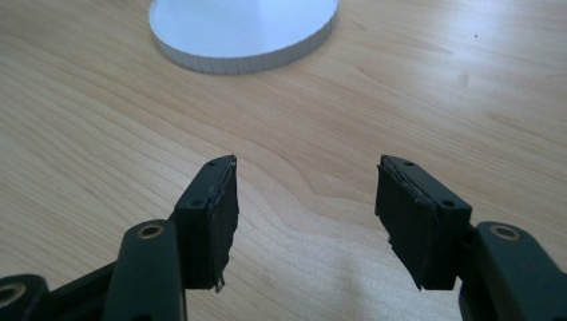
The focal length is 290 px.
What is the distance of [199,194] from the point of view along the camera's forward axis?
0.249 ft

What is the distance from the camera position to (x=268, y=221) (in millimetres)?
158

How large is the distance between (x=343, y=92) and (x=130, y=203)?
156 mm

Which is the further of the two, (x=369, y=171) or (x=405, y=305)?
(x=369, y=171)

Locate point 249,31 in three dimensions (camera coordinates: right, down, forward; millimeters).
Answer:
(-27, -103, 232)

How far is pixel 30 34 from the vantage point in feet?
0.901

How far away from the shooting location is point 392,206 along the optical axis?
0.298ft

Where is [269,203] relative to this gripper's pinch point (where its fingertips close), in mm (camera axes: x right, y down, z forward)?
(-16, 18, 52)

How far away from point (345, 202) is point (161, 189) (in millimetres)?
108

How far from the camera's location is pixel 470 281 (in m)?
0.068

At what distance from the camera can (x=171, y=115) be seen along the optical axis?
0.674ft

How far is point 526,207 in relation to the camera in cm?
15.4

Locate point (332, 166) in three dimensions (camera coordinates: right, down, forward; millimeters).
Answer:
(30, 4, 175)

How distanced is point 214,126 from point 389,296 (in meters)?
0.144

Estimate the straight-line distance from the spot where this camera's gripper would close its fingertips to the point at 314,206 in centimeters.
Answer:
5.4

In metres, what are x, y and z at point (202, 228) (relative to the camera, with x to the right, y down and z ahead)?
(-0.019, 0.016, 0.070)

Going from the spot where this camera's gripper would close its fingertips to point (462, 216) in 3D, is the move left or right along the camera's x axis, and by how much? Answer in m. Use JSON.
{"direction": "right", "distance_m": 0.034}

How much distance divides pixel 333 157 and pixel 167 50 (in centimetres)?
16.1

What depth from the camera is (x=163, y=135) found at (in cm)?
19.6

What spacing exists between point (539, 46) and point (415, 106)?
0.122 metres

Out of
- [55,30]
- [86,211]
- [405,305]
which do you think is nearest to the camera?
[405,305]

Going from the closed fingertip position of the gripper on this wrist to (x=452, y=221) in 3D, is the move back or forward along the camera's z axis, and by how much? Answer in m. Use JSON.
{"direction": "back", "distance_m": 0.043}

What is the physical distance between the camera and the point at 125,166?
184 mm

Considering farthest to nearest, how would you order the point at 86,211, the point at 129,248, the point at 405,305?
the point at 86,211, the point at 405,305, the point at 129,248

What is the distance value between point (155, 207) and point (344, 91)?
0.479 feet
